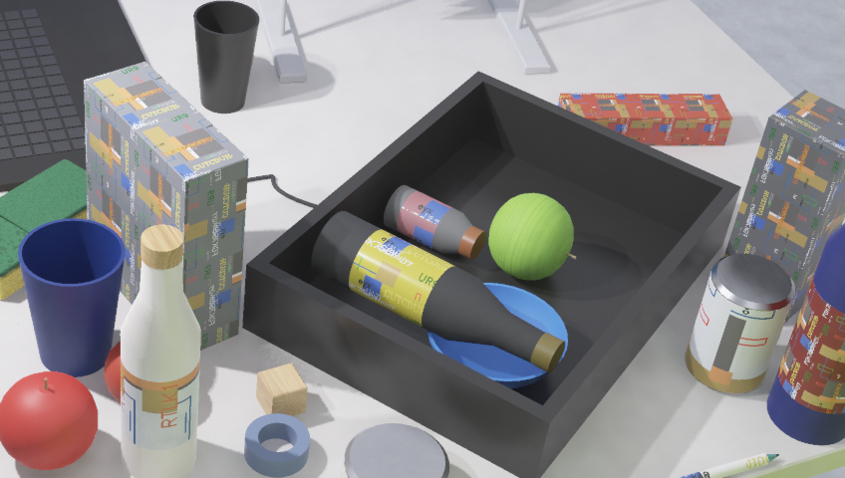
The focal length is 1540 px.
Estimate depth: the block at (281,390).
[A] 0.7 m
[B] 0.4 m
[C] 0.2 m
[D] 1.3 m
D
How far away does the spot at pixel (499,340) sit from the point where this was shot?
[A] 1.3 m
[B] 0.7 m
A
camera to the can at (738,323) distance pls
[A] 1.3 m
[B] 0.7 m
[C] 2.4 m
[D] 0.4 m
A
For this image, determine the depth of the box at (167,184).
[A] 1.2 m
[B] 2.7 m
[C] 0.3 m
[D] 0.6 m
A
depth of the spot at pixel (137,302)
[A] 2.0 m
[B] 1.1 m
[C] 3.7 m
B
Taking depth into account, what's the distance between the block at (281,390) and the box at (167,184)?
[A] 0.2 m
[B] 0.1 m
A
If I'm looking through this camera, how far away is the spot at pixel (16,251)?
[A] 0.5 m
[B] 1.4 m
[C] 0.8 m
B
